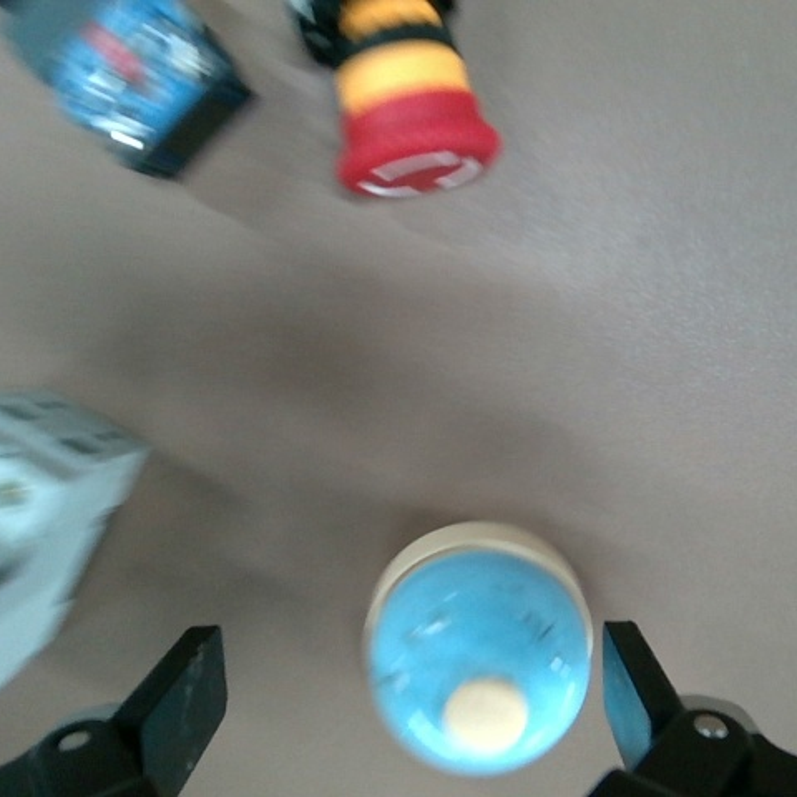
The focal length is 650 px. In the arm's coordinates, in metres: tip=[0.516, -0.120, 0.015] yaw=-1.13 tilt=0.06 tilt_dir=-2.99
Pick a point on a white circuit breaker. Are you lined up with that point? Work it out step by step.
White circuit breaker: pixel (25, 474)
Spot straight below the gripper: (412, 634)
Error right in the image ≈ -0.085 m
Error up in the image ≈ 0.047 m
Image right, in the arm's axes = (cos(yaw), sin(yaw)) = (cos(-1.13), sin(-1.13)) = (0.427, -0.904)
Image up, in the arm's axes = (-sin(yaw), cos(yaw)) = (0.904, 0.427)
Move = error right × image right + error up × image up = -0.085 × (0.427, -0.904) + 0.047 × (0.904, 0.427) = (0.006, 0.097) m
Target = tip + move = (0.516, -0.120) + (0.006, 0.097) = (0.522, -0.023) m
Length of the move = √(0.006² + 0.097²) = 0.097 m
Lined up (within 0.02 m)? 0.097 ≥ 0.02, so no
